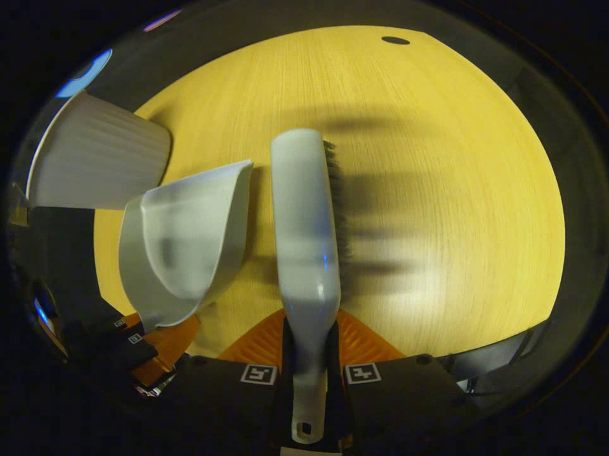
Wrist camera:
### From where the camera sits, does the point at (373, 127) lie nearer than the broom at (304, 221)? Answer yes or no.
no

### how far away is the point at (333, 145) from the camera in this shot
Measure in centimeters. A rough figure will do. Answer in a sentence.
The z-distance from the camera to the point at (333, 145) is 17 cm.

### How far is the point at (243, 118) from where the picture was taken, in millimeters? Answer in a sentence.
The range from the camera to the point at (243, 118) is 212 mm.

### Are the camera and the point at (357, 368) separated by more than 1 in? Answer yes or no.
yes

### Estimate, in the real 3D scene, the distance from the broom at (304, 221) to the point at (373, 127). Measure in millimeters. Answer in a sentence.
The distance separating the broom at (304, 221) and the point at (373, 127) is roughly 133 mm.

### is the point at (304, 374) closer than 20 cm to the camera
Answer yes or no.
yes

